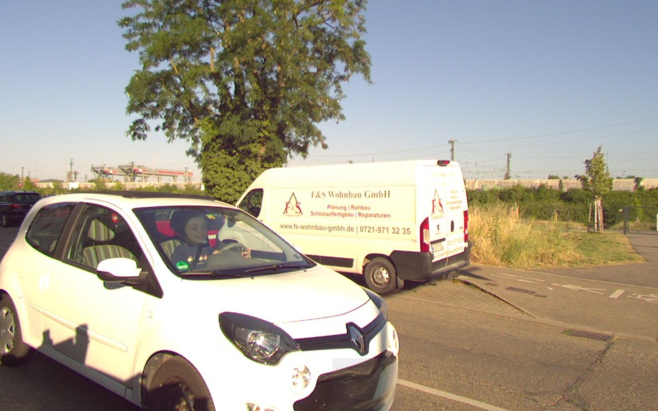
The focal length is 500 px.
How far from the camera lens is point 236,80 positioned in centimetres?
2167

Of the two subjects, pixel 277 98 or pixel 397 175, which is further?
pixel 277 98

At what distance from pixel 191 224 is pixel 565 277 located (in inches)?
394

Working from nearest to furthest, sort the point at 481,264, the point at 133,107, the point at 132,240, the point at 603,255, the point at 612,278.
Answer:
the point at 132,240 < the point at 612,278 < the point at 481,264 < the point at 603,255 < the point at 133,107

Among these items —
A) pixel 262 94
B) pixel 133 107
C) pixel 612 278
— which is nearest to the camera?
pixel 612 278

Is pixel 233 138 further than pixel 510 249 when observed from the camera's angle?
Yes

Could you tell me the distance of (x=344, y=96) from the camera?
2493cm

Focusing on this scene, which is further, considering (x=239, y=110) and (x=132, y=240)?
(x=239, y=110)

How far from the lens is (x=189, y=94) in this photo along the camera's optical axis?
18.9m

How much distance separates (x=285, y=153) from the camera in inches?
894

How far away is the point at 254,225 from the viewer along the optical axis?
4.06 m

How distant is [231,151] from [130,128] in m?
4.54

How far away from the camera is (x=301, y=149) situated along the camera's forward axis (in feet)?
76.3

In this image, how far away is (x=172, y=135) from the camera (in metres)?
22.5

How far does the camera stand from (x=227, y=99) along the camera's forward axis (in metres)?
20.9

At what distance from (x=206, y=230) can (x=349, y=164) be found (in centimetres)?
583

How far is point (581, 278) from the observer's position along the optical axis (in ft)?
37.6

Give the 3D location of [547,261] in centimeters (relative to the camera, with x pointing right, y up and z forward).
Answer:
(577, -143, 1391)

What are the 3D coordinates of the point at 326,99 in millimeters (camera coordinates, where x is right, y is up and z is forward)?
(-148, 4143, 19802)

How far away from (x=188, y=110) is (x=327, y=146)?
6.56 metres

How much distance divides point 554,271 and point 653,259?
6169 mm

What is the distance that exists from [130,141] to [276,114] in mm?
6678

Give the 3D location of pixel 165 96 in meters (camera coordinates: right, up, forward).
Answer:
(-7.46, 4.85, 22.00)
